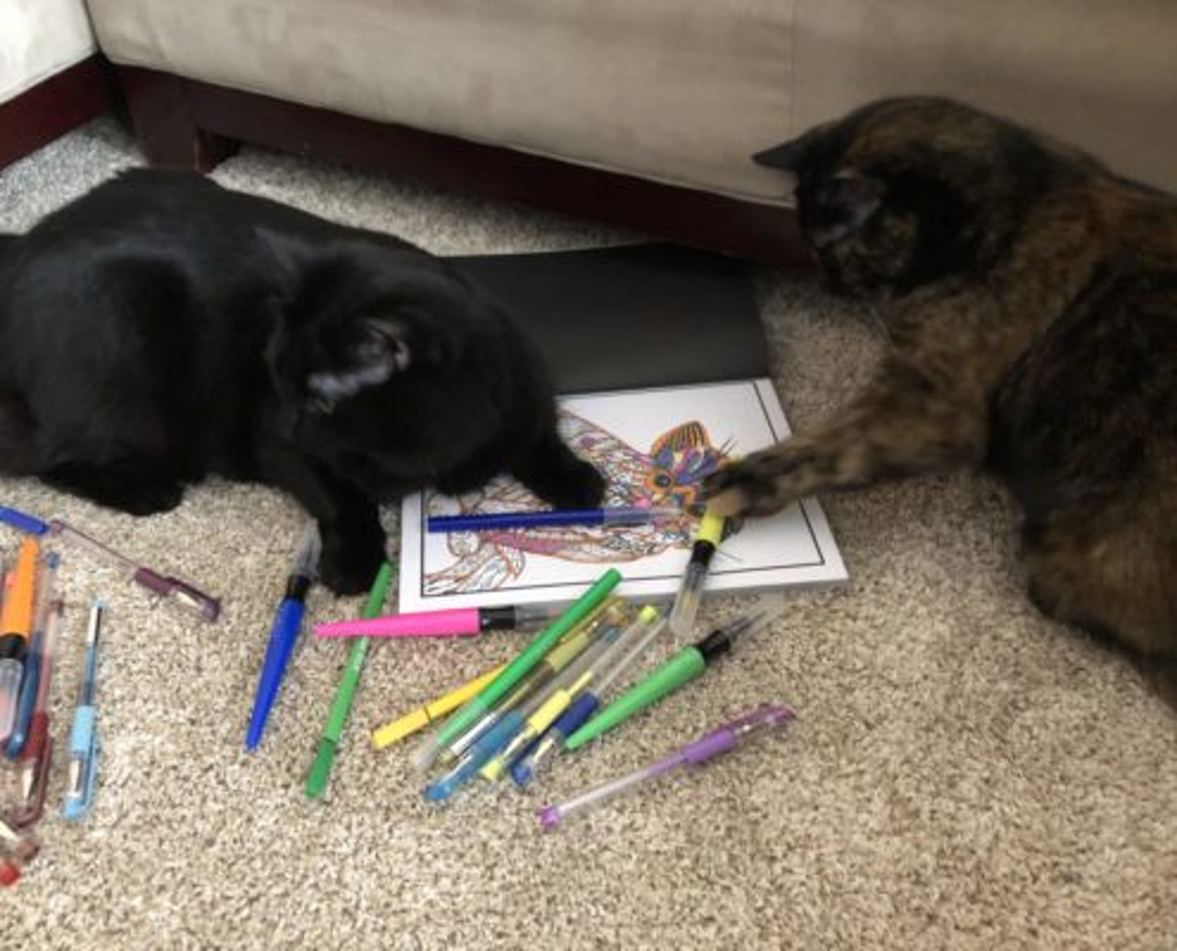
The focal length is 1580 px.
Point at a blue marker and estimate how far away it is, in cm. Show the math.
Position in the image: (550, 519)
Edges: (426, 524), (685, 514)
Span in pixels = √((685 - 426)² + (524 - 514)²) = 259 px
Physical span ≈ 15.7 cm
Depth = focal length · physical span / span in pixels = 1580 · 15.7 / 259 = 95.8 cm
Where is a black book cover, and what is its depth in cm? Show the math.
Position in the image: (631, 315)
Edges: (450, 260), (764, 338)
Span in pixels = √((764 - 450)² + (338 - 260)²) = 324 px
Physical span ≈ 23.2 cm
Depth = focal length · physical span / span in pixels = 1580 · 23.2 / 324 = 113.1 cm
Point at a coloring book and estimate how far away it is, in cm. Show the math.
Position in the image: (633, 471)
Edges: (400, 562), (814, 500)
Span in pixels = √((814 - 400)² + (562 - 500)²) = 419 px
Physical span ≈ 25.2 cm
Depth = focal length · physical span / span in pixels = 1580 · 25.2 / 419 = 95.0 cm
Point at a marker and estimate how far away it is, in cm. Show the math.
Position in the image: (671, 761)
Edges: (540, 821), (790, 709)
Span in pixels = √((790 - 540)² + (821 - 709)²) = 274 px
Physical span ≈ 14.6 cm
Depth = focal length · physical span / span in pixels = 1580 · 14.6 / 274 = 84.2 cm
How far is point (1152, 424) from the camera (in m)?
0.844
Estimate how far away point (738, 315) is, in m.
1.122
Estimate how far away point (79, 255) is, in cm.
95.6
